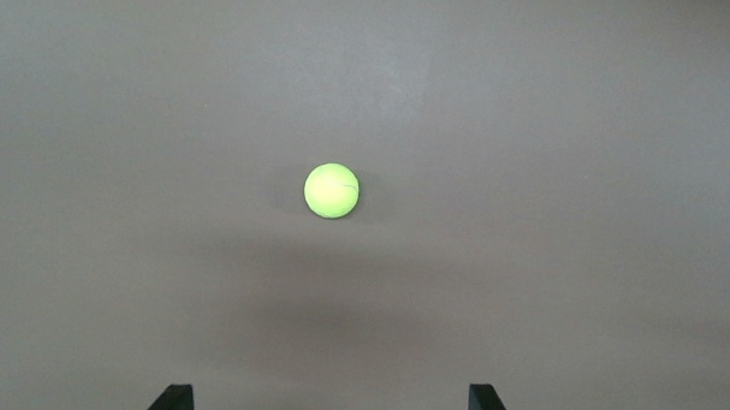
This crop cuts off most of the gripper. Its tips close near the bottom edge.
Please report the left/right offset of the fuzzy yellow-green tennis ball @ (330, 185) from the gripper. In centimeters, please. About 2.8 centimeters left.
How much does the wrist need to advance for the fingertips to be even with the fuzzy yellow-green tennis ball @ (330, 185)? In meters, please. About 0.388 meters along the axis.
